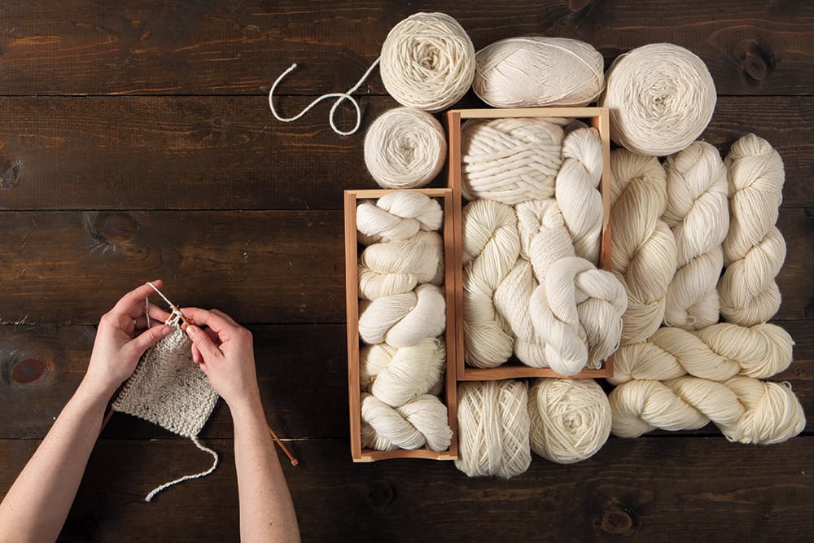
- range to point [561, 409] (metres): 1.121
- camera depth of the round ball of yarn located at [539, 72] (metres): 1.106
- point [397, 299] to the wooden box located at [354, 327] dist (metres): 0.074
